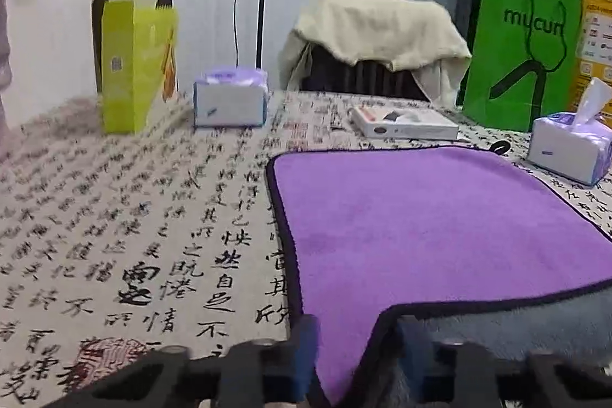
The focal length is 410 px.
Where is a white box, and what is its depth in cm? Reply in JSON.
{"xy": [405, 123], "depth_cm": 54.5}
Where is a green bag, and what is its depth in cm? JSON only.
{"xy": [521, 68], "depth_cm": 64.0}
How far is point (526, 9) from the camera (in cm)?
58.9
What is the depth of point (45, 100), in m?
0.611
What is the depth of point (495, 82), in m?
0.654
